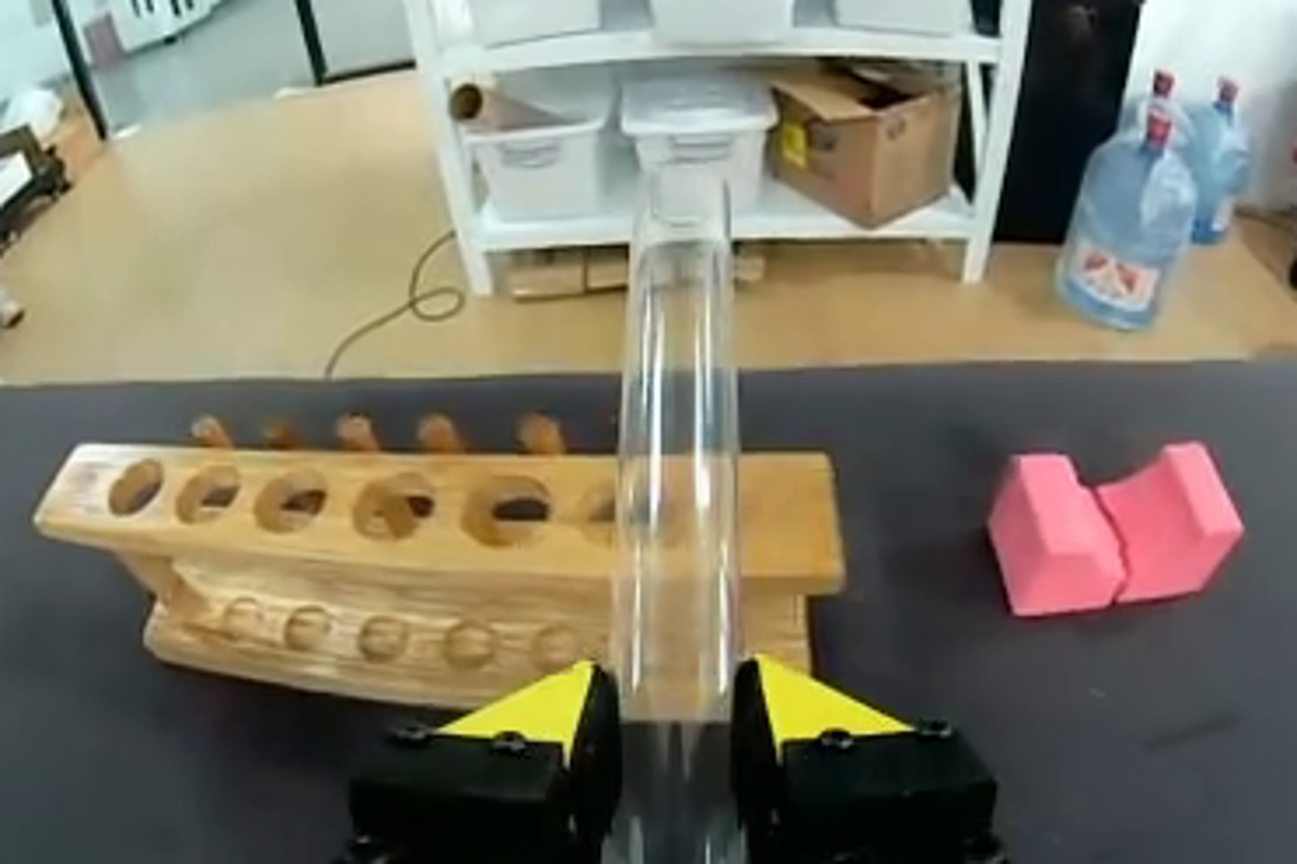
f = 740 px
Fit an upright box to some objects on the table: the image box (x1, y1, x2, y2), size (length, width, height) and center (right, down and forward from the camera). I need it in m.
1. pink foam block: [989, 455, 1126, 616], [0.040, 0.038, 0.039], [0.137, 0.040, 0.222] m

